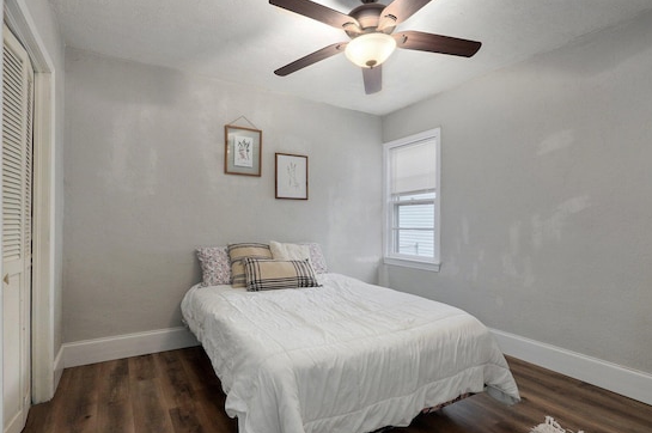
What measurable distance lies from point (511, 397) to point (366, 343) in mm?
1089

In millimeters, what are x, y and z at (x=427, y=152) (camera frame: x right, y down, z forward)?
(1167, -727, 3838)

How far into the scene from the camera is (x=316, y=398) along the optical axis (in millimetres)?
1368

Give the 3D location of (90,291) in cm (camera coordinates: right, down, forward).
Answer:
(-197, 63, 261)

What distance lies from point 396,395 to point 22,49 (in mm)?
2644

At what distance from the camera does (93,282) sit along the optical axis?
8.62 ft

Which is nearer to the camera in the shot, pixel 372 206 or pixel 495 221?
pixel 495 221

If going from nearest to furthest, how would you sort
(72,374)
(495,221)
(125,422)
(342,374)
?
(342,374) < (125,422) < (72,374) < (495,221)

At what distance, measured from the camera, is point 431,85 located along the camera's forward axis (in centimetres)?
345

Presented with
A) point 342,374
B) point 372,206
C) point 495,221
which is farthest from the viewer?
point 372,206

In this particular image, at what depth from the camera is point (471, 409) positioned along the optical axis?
205 cm

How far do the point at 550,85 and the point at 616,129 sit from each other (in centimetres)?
61

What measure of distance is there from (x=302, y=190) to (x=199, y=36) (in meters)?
1.74

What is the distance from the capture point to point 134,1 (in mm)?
2122

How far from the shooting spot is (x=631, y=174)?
2.36 m

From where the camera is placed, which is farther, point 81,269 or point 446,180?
point 446,180

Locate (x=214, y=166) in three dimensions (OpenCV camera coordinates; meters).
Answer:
(-1.10, -0.48, 3.18)

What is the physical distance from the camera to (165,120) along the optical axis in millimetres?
2962

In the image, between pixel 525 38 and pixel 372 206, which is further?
pixel 372 206

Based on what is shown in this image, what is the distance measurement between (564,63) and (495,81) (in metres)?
0.54

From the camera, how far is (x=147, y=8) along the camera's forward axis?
219 cm

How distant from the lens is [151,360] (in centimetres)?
266

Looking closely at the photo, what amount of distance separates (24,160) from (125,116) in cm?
117
